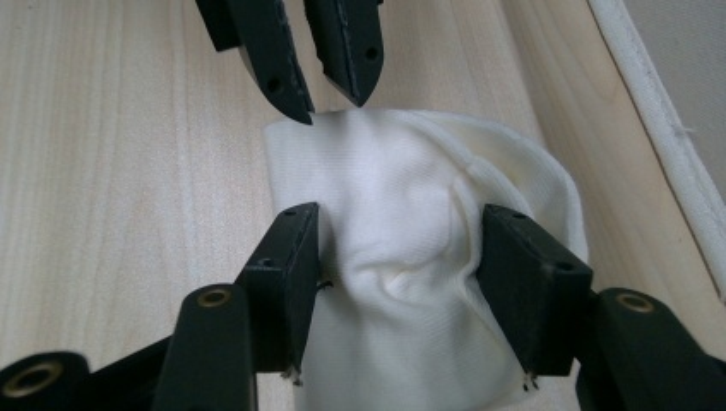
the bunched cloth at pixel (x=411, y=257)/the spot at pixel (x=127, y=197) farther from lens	spot at pixel (x=127, y=197)
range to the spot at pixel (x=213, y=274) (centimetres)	11.4
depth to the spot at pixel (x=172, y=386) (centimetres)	4.2
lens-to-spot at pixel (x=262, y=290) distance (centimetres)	6.3
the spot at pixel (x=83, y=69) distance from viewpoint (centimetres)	13.7
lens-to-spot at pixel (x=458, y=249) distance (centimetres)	9.1
